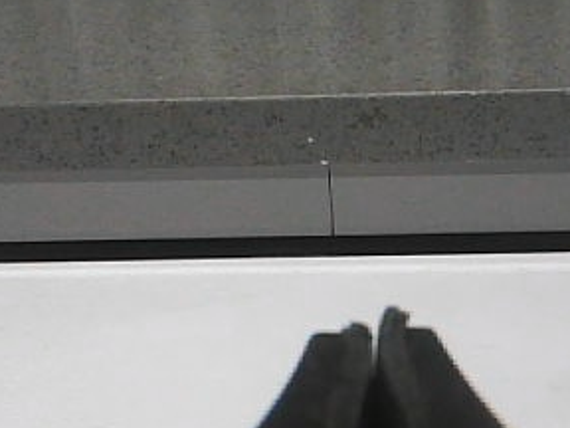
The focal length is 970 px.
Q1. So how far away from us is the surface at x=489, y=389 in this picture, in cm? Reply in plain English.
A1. From where the picture was taken, the surface at x=489, y=389 is about 43 centimetres away.

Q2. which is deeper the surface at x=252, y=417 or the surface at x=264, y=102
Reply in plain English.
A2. As for the surface at x=252, y=417 and the surface at x=264, y=102, the farther away is the surface at x=264, y=102.

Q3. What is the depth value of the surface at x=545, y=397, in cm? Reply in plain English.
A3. The surface at x=545, y=397 sits 42 centimetres from the camera.

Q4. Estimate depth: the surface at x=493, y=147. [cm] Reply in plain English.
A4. The camera sees the surface at x=493, y=147 at a depth of 50 centimetres.

